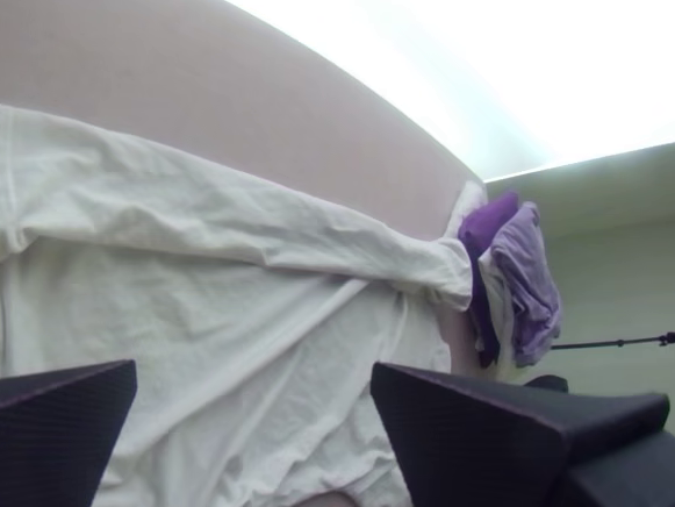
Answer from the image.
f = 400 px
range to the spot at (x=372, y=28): 604 mm.
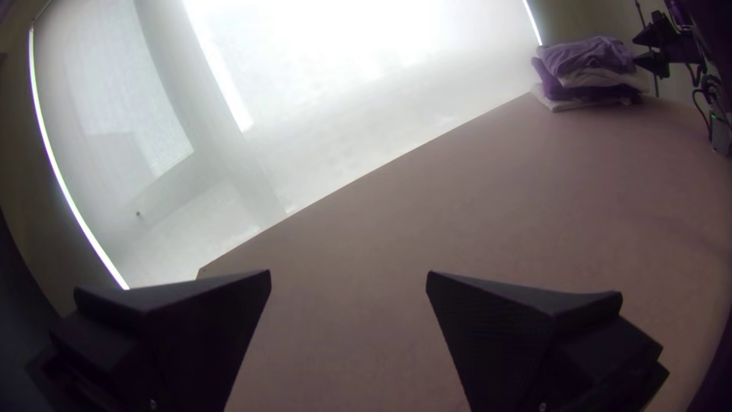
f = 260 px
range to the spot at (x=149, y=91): 474 mm.
